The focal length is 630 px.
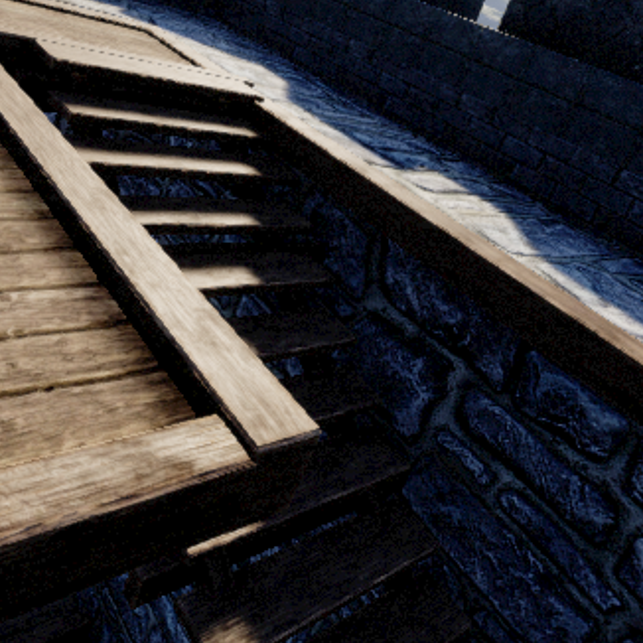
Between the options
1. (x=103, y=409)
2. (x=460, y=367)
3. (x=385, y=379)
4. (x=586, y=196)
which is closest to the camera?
(x=103, y=409)

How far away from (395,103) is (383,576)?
3.98 meters

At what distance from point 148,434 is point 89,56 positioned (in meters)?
3.03

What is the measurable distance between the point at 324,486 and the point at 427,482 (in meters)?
0.88

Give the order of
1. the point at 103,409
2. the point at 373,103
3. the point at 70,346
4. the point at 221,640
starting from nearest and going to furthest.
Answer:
the point at 103,409 < the point at 70,346 < the point at 221,640 < the point at 373,103

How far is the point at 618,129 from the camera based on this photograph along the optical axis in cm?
412

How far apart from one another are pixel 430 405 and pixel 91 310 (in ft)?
8.14

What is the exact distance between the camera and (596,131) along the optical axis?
4.23 metres

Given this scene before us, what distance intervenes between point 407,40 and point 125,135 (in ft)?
9.29

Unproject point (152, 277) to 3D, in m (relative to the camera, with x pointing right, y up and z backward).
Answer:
(-0.45, 0.13, -1.71)

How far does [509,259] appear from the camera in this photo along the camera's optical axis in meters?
3.07

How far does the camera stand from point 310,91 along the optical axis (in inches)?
212

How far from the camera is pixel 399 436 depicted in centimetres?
395

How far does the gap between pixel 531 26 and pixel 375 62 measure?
1474 mm

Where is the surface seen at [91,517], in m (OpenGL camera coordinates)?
(-0.37, -0.31, -1.10)

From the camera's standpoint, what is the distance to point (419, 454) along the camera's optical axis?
3.85 metres

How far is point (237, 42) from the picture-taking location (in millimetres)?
6432

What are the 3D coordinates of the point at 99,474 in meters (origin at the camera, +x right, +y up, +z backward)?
(-0.38, -0.26, -1.16)

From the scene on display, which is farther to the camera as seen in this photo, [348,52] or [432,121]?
[348,52]

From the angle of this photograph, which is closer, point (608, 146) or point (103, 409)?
point (103, 409)

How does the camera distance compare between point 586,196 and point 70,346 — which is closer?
point 70,346

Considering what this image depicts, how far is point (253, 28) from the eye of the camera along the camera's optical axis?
22.7 ft

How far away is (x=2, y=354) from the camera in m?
1.41
